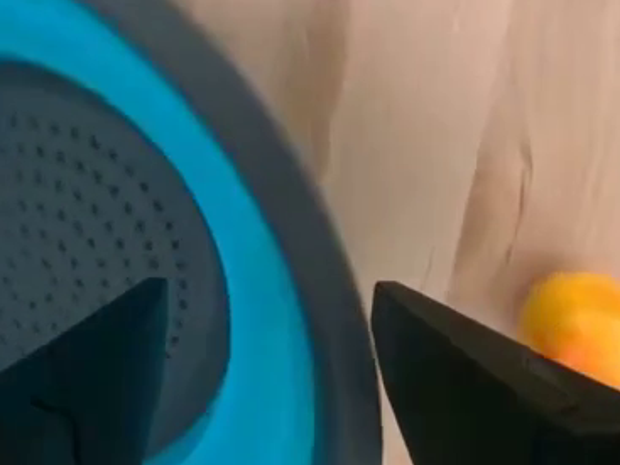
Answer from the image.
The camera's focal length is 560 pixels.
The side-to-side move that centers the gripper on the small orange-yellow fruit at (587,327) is 0.079 m to the right.
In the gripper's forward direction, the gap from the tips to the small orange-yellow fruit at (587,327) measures 0.023 m.
